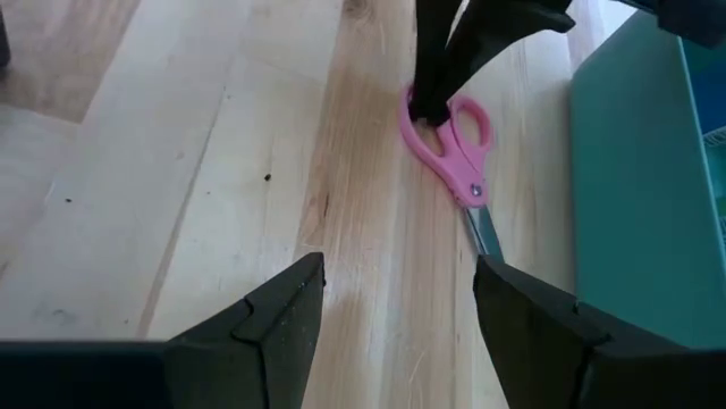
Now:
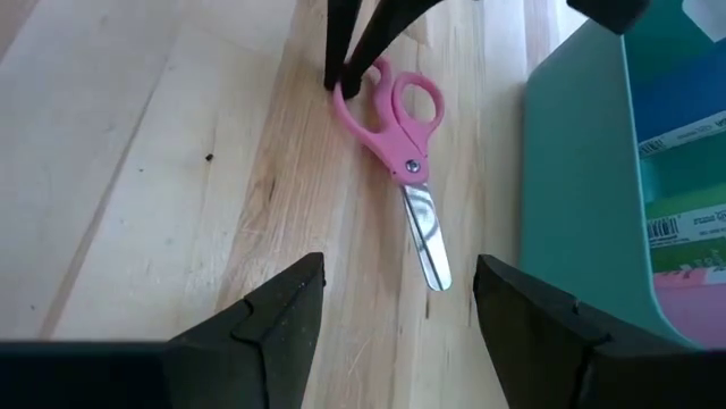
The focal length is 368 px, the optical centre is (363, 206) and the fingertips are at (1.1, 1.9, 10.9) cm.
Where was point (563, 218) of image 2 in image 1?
[620, 216]
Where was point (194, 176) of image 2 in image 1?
[255, 196]
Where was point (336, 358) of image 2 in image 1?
[396, 366]
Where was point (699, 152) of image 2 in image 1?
out of view
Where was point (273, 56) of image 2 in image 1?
[320, 79]
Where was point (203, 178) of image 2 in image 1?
[263, 197]
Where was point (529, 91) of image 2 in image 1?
[575, 89]
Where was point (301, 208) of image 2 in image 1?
[354, 222]
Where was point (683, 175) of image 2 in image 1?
out of view
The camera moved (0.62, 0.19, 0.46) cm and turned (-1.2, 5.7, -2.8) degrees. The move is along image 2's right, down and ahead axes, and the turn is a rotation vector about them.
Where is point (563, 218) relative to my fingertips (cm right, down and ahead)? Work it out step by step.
Same point in image 1: (620, 216)
Lens distortion: small
With the camera's turn undone = (620, 216) rotated by (1.2, -5.7, 2.8) degrees = (568, 219)
Disparity in x = 568 - 563 = 5 px, too small to triangulate
Depth ≈ 18.3 cm
Right of the camera = (x - centre x) × depth / focal length = (563 - 363) × 18.3 / 368 = 9.9 cm
Down from the camera = (y - centre y) × depth / focal length = (218 - 206) × 18.3 / 368 = 0.6 cm
From the fingertips = (right, down, depth) - fingertips = (9.9, 0.6, 18.3) - (1.1, 1.9, 10.9) = (8.8, -1.3, 7.4) cm
Would the fingertips close on that exact spot? no
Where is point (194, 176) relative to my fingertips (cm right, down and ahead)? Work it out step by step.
Same point in image 1: (255, 196)
Lens distortion: small
With the camera's turn undone = (255, 196) rotated by (1.2, -5.7, 2.8) degrees = (215, 181)
Disparity in x = 215 - 194 = 21 px
Pixels from centre = 215 - 363 = -148 px
Depth = (focal length × move right - pixels from centre × move ahead) / disparity = (368 × 0.62 - (-148) × 0.46) / 21 = (228.16 - (-68.08)) / 21 = 296.24 / 21 = 14.1 cm
Right of the camera = (x - centre x) × depth / focal length = (194 - 363) × 14.1 / 368 = -6.5 cm
Down from the camera = (y - centre y) × depth / focal length = (176 - 206) × 14.1 / 368 = -1.1 cm
From the fingertips = (right, down, depth) - fingertips = (-6.5, -1.1, 14.1) - (1.1, 1.9, 10.9) = (-7.6, -3.0, 3.2) cm
Would the fingertips close on that exact spot? no
